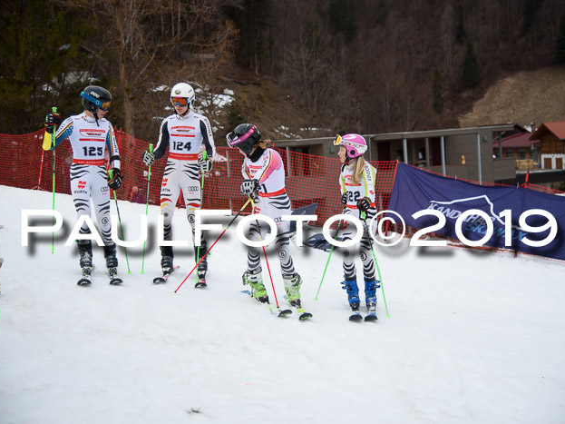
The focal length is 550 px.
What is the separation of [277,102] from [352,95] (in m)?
8.91

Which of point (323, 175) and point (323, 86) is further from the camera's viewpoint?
point (323, 86)

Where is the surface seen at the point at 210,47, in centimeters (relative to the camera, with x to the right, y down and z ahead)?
(-291, -668, 2240)

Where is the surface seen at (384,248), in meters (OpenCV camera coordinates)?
(2.24, 0.80, 12.09)

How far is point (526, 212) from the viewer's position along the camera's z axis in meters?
11.5

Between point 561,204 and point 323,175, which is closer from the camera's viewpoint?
point 561,204

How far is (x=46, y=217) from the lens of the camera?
11.8 metres

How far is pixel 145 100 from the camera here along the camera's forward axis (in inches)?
1072

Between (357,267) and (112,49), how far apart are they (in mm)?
15867

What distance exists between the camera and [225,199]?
15404mm

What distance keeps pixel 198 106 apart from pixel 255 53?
90.8 feet

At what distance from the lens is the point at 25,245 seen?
8.69 metres

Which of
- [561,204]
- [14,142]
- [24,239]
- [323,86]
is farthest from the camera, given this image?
[323,86]

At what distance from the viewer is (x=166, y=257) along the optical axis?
7383 millimetres

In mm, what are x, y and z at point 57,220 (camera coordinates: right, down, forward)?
(-4359, 158, 10711)

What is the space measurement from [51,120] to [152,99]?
19245mm

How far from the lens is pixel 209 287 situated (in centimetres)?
739

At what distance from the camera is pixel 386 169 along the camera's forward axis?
2248 centimetres

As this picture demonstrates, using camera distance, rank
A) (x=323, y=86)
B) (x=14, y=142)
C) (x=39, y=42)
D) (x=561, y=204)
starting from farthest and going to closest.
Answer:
1. (x=323, y=86)
2. (x=39, y=42)
3. (x=14, y=142)
4. (x=561, y=204)

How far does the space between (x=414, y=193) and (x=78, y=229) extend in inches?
317

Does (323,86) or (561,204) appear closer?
(561,204)

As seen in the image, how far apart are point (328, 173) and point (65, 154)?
750 cm

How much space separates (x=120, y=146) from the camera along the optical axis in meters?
14.5
